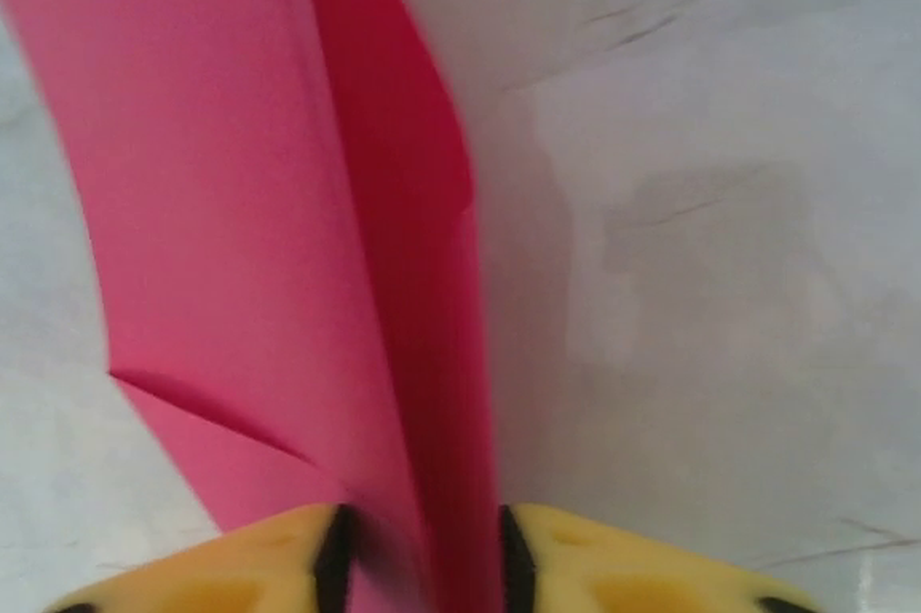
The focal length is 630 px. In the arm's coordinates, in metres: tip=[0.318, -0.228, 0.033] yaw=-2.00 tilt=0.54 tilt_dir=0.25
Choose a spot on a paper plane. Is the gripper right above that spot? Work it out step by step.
Paper plane: at (299, 265)
Going straight down, the gripper lands at: (452, 504)
Offset right in the picture ≈ -0.028 m
Offset up in the picture ≈ 0.040 m
Picture right, in the arm's axes = (cos(yaw), sin(yaw)) = (cos(-2.00), sin(-2.00)) = (-0.416, -0.909)
Picture up, in the arm's axes = (-sin(yaw), cos(yaw)) = (0.909, -0.416)
Move = offset right * picture right + offset up * picture up = -0.028 * (-0.416, -0.909) + 0.040 * (0.909, -0.416) = (0.048, 0.009) m
Target = tip + move = (0.318, -0.228) + (0.048, 0.009) = (0.366, -0.219) m
Length of the move = sqrt(0.048^2 + 0.009^2) = 0.049 m
Lined up (within 0.02 m)? 0.049 >= 0.02, so no
